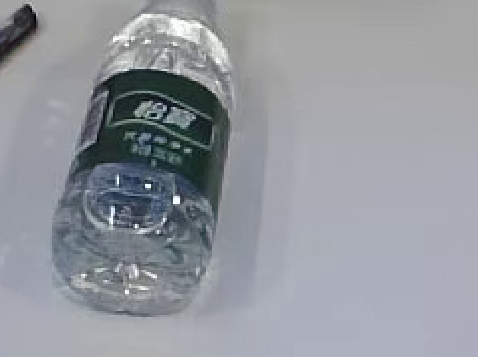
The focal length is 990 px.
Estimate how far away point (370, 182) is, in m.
0.450
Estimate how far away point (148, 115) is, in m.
0.382
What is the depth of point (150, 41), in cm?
41.7
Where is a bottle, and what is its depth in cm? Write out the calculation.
Pixel: (148, 146)
Edges: (81, 126), (227, 148)
Size in the image = √((227 − 81)² + (148 − 126)²) = 148 px
True size ≈ 5.8 cm
Depth = focal length × true size ÷ size in the image = 990 × 5.8 ÷ 148 = 38.8 cm
